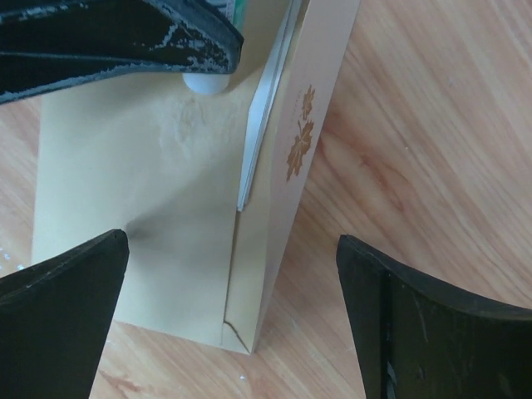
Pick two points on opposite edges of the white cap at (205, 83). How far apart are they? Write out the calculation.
Real span ≈ 1.5 cm
Edges: (185, 83), (228, 85)
Span in pixels = √((228 − 185)² + (85 − 83)²) = 43 px
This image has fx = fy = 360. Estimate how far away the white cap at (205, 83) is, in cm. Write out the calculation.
Distance from the camera = focal length × real span ÷ span in pixels = 360 × 1.5 ÷ 43 = 12.6 cm
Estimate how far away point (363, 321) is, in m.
0.12
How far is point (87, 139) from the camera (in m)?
0.15
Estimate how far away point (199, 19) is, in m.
0.09
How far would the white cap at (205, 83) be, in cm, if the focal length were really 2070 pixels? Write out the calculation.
Distance from the camera = focal length × real span ÷ span in pixels = 2070 × 1.5 ÷ 43 = 72.2 cm
